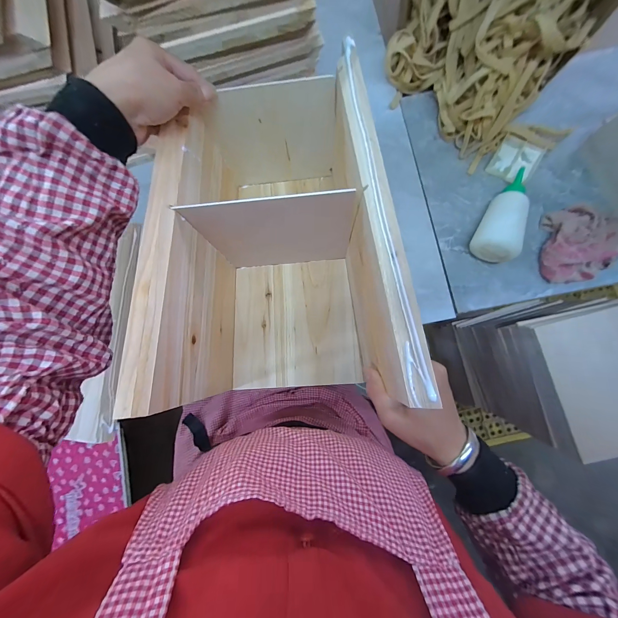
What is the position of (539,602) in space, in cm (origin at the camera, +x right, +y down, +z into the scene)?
(19.9, 25.5, 23.3)

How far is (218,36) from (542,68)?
47.3 centimetres

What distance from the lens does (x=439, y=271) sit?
444 mm

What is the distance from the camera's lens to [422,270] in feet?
1.46

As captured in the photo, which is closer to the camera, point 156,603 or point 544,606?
point 156,603

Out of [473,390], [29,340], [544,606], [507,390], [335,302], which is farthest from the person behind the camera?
[473,390]

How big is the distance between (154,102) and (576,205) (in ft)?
1.91

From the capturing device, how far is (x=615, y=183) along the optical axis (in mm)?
408

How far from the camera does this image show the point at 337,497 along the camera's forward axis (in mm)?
208

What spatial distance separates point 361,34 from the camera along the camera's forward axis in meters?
0.50

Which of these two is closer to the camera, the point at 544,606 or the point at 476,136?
the point at 544,606

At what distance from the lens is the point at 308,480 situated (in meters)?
0.22

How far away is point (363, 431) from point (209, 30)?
0.63 m

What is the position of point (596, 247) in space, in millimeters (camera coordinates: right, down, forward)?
(434, -92, 406)

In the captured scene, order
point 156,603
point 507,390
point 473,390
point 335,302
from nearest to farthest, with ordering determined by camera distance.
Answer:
point 156,603 < point 335,302 < point 507,390 < point 473,390

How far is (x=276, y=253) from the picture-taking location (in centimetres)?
45.3

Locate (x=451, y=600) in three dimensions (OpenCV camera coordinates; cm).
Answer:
(8.6, 17.5, 16.2)

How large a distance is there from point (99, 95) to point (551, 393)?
24.14 inches

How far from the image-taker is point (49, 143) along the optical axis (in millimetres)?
194

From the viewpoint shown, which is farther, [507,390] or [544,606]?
[507,390]

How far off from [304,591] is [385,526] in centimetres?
7.2

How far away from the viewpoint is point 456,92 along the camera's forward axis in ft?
1.41

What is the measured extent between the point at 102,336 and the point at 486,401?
675 millimetres
